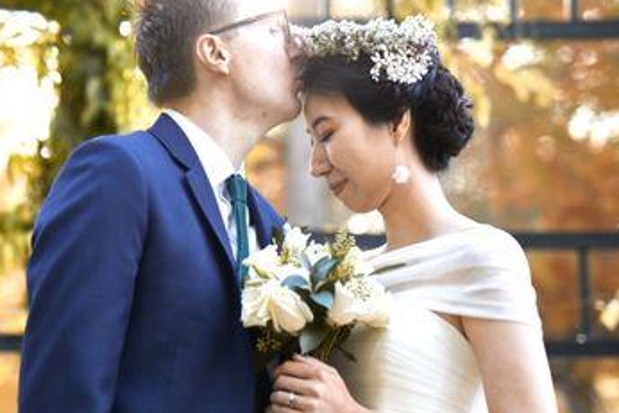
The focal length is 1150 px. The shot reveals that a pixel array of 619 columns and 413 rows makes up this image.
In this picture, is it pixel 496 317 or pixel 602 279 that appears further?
pixel 602 279

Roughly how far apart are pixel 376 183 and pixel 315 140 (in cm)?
17

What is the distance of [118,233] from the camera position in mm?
2124

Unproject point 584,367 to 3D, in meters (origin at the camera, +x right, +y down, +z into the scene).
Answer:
(2.74, 1.61, 11.64)

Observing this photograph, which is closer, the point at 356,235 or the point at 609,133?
the point at 356,235

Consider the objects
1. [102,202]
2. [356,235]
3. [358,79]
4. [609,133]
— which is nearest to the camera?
[102,202]

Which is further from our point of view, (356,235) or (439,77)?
(356,235)

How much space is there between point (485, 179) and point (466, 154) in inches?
28.3

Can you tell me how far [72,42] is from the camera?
3.92 meters

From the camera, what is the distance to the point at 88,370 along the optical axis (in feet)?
6.62

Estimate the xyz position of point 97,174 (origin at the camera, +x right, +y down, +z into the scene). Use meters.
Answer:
(-0.41, -0.06, 2.19)

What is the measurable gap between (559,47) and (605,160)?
1.00m

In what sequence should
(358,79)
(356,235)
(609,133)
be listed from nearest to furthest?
1. (358,79)
2. (356,235)
3. (609,133)

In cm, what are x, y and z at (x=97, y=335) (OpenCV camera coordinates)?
(-38, 23, 203)

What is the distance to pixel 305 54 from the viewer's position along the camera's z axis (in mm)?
2622

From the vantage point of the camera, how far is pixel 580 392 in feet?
38.9

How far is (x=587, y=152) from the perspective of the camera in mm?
9750

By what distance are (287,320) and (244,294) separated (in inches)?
4.0

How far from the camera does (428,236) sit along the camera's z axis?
260 centimetres

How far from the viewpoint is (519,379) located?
2282 mm

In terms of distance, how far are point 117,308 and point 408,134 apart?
0.86 meters

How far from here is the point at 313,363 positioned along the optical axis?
90.6 inches

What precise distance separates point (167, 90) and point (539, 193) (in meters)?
7.82
